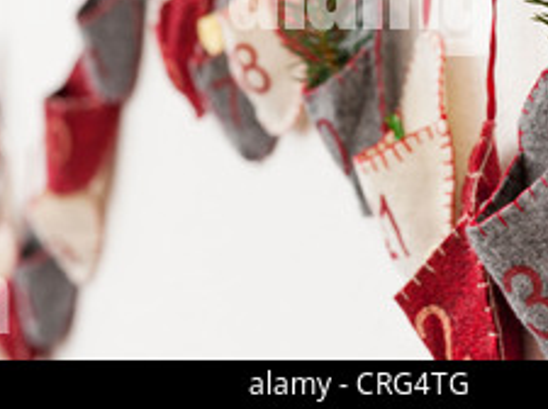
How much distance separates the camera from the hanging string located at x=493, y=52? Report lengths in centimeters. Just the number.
57.7

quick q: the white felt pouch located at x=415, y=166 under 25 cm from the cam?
no

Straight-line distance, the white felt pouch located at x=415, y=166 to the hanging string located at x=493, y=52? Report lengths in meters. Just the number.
0.059

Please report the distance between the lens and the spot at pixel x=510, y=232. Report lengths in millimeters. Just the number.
532

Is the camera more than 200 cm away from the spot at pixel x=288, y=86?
no

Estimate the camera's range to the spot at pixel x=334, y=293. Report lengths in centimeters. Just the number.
70.8

